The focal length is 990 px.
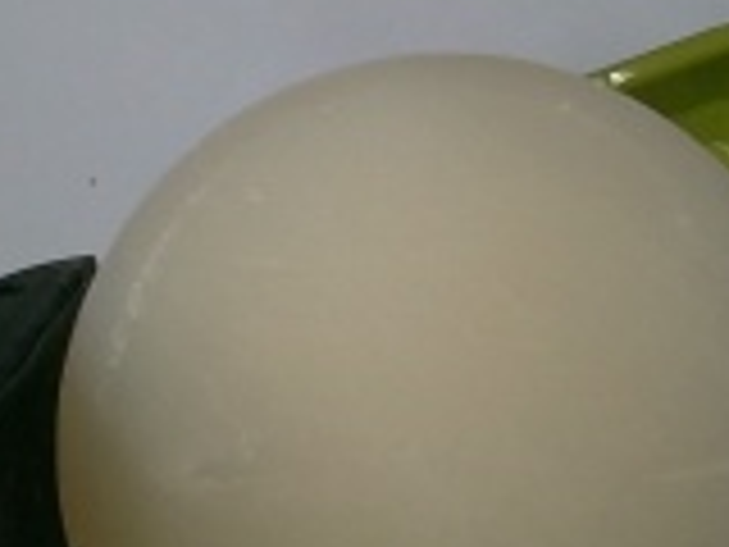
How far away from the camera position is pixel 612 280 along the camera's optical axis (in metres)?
0.077

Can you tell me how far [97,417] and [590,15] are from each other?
0.670ft

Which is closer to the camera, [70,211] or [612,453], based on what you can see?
[612,453]

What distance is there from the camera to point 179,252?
7.8 cm

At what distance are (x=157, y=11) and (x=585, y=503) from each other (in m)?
0.213

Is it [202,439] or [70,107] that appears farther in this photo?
[70,107]

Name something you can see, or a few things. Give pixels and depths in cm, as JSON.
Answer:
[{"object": "cream round soap ball", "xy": [453, 412], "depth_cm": 7.5}]

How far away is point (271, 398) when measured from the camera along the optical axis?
0.246 feet

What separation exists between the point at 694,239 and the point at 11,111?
21.1 centimetres

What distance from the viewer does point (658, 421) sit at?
76 millimetres

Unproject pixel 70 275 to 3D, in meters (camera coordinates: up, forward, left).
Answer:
(0.000, 0.091, 0.027)

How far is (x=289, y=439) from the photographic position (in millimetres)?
75

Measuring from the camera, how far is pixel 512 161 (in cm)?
7.8

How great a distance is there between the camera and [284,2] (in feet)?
0.838

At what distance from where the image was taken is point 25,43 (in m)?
0.256

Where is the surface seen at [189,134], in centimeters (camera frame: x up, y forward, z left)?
(3.5, 24.7, 4.4)

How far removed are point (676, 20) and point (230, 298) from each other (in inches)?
8.08

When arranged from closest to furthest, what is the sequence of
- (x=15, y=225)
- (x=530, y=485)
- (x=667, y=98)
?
1. (x=530, y=485)
2. (x=667, y=98)
3. (x=15, y=225)
